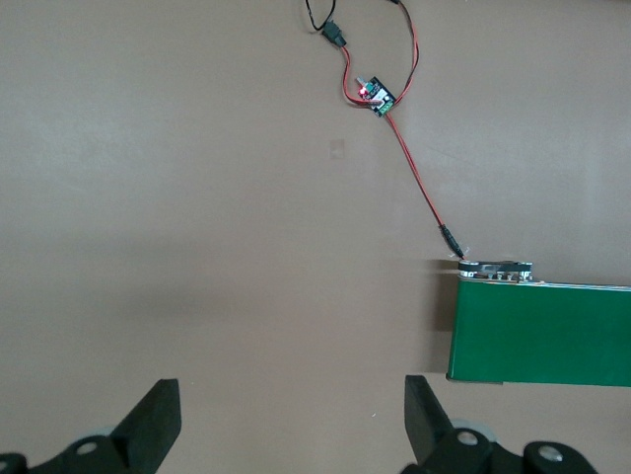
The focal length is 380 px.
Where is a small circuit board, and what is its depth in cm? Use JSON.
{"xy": [373, 91], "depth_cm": 56.1}
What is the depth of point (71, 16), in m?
0.54
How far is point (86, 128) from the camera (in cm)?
56.0
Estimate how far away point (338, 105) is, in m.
0.57
